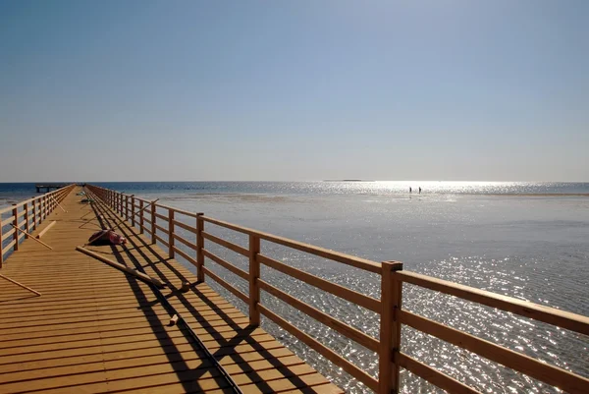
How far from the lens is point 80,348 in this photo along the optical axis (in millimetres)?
4793

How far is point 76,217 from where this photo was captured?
22.2m

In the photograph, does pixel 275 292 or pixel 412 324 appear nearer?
pixel 412 324

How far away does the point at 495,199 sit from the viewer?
77500 mm

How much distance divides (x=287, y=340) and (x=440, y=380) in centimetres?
628

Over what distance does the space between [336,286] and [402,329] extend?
6080mm

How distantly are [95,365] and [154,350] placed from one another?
0.62 m

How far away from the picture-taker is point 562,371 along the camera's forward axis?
7.16 feet

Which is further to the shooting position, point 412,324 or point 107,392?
point 107,392

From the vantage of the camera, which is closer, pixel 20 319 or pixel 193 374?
pixel 193 374

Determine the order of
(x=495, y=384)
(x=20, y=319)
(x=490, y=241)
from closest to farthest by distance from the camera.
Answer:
(x=20, y=319) < (x=495, y=384) < (x=490, y=241)

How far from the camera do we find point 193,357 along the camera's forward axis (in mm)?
4605

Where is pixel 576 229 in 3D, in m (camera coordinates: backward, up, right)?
(-29.58, -2.16, 18.78)

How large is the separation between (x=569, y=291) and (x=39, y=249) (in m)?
15.2

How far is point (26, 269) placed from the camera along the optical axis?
941cm

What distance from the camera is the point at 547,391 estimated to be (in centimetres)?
709

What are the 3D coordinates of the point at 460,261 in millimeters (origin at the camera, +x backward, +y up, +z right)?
(-17703, -2581, 6628)

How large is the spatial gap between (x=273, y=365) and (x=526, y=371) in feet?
8.78

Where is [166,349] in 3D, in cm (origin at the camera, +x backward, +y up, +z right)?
(-480, -164, -138)

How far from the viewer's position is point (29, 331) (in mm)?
5328

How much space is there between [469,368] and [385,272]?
5649 millimetres

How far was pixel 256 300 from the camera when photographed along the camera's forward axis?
5758 mm

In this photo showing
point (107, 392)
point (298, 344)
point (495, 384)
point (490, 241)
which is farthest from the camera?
point (490, 241)
